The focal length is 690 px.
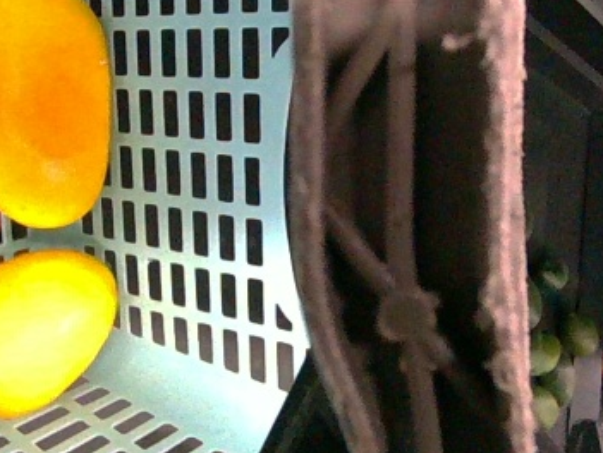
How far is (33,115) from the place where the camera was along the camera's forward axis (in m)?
0.228

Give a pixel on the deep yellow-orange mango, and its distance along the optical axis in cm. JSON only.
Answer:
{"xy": [31, 90], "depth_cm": 23.1}

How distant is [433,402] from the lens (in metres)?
0.054

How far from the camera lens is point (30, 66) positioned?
23.3cm

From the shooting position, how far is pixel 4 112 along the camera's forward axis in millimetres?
225

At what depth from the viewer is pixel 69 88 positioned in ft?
0.779

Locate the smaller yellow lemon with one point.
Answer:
(21, 333)

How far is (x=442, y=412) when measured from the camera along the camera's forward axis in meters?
0.055
